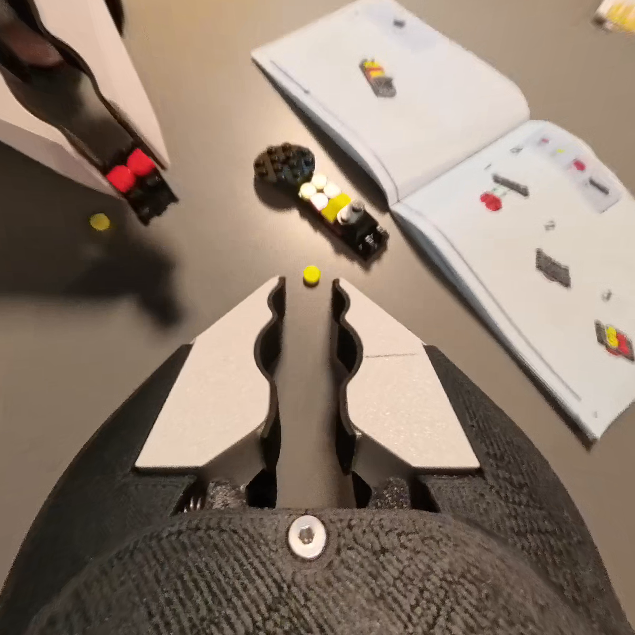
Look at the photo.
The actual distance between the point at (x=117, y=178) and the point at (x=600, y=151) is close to 9.7 inches.
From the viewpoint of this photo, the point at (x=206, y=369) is 3.4 inches away.
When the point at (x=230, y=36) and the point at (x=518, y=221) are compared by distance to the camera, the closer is the point at (x=518, y=221).
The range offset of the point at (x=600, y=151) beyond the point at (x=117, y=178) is 2.8 inches.
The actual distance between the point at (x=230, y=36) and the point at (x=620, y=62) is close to 9.6 inches.
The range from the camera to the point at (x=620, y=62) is 8.1 inches.
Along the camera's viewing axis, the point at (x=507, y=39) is 8.1 inches out.
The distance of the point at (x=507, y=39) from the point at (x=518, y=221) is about 5.5 inches.
